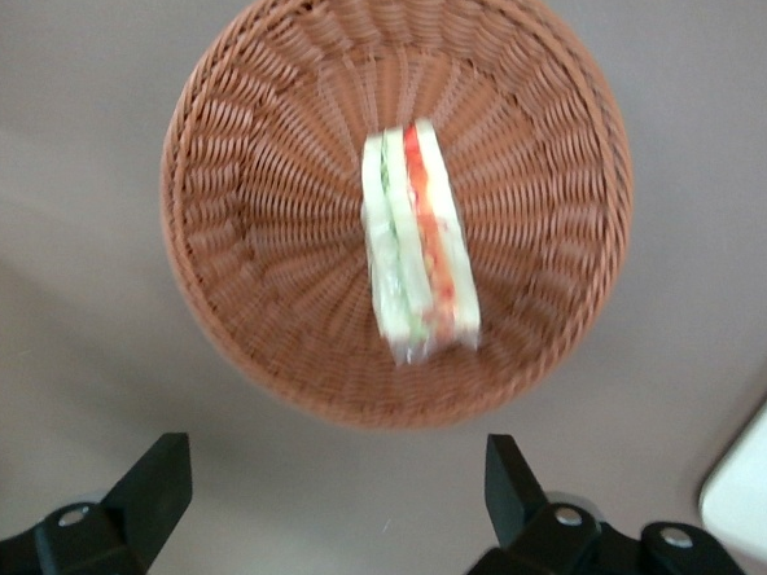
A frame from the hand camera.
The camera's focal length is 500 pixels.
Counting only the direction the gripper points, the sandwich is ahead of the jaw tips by 117 mm.
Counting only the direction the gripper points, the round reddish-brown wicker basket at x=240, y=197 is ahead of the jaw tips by 216 mm.
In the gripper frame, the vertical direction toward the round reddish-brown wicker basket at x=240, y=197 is up.
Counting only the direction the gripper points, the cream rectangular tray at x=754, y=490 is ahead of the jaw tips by 199 mm.
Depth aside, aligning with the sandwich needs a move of 33 mm to the right and 54 mm up.
